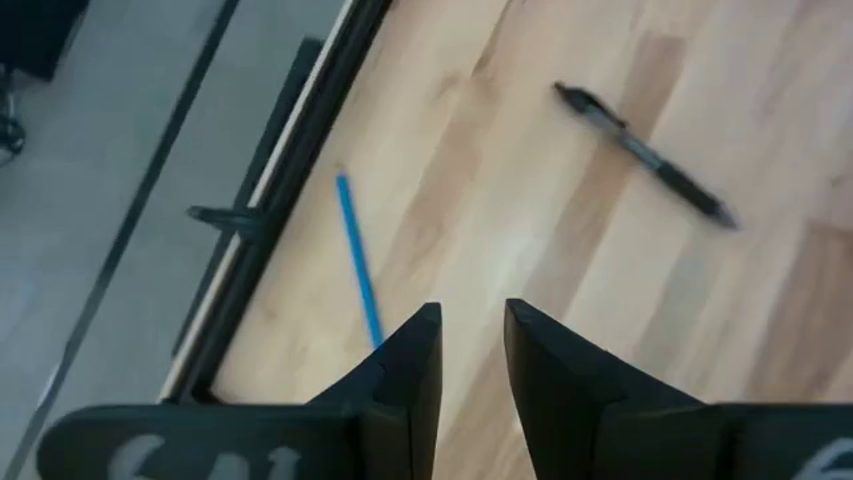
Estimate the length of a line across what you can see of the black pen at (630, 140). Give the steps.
Real span ≈ 14.1 cm
Edge pixels: (559, 82), (736, 227)
Span in pixels = √((736 − 559)² + (227 − 82)²) = 229 px
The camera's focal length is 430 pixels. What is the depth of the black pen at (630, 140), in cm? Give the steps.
Distance from the camera = focal length × real span ÷ span in pixels = 430 × 14.1 ÷ 229 = 26.5 cm
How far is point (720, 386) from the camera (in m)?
0.24
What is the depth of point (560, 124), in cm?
29.1
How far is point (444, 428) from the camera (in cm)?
28.4
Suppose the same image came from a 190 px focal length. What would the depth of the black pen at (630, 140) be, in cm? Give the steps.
Distance from the camera = focal length × real span ÷ span in pixels = 190 × 14.1 ÷ 229 = 11.7 cm
